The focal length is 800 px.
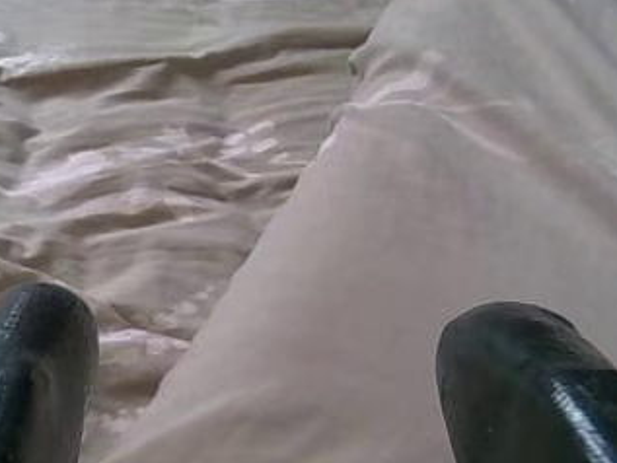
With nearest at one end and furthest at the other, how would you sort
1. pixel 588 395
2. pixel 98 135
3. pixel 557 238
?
1. pixel 588 395
2. pixel 557 238
3. pixel 98 135

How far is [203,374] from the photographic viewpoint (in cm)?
27.7

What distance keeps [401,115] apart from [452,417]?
33.2cm

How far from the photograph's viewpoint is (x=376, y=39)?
22.87 inches

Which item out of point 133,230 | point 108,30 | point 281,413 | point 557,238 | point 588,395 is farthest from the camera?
point 108,30

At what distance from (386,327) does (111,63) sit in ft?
1.318

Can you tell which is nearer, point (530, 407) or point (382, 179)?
point (530, 407)

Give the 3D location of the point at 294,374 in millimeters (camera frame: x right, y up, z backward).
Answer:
(-6, -49, -269)

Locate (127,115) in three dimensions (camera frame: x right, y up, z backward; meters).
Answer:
(-0.134, 0.085, -0.566)

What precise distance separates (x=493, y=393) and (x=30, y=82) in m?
0.558

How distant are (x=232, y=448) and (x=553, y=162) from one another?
25.1 cm

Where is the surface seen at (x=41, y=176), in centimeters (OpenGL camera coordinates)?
(-17.7, 3.7, -50.1)

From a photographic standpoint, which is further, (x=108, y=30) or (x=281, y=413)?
(x=108, y=30)

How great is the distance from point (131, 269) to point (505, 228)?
206mm

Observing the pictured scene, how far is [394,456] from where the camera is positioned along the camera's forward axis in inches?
9.67

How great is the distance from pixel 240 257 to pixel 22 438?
40.3 centimetres

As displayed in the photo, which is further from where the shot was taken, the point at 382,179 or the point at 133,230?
the point at 133,230

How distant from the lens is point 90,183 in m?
0.499

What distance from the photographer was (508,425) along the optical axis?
0.281ft

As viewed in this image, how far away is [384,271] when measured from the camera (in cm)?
32.2

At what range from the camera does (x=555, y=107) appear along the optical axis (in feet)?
1.449

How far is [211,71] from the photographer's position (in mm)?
618

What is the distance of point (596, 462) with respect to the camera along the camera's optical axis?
0.069 meters
